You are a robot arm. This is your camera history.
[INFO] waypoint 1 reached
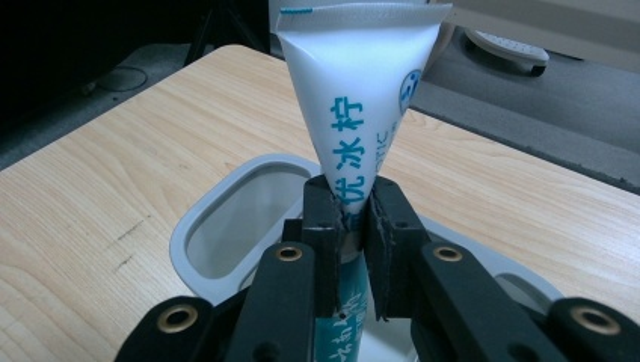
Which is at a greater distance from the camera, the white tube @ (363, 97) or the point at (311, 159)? the point at (311, 159)
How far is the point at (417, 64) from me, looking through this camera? 7.7 centimeters
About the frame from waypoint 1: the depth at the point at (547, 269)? 25.2 centimeters
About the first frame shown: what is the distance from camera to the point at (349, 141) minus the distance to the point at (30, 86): -109.3 centimeters
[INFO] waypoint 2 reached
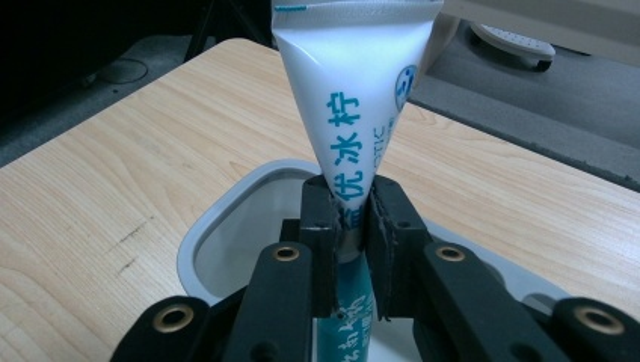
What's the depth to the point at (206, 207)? 27.2 centimeters
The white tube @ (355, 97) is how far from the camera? 7.8 centimeters
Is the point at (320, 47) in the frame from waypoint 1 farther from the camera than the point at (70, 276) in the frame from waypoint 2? no
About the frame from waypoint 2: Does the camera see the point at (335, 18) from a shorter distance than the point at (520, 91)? yes
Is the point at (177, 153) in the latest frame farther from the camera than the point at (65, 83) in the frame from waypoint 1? no
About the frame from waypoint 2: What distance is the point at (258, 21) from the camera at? 127.9 centimeters
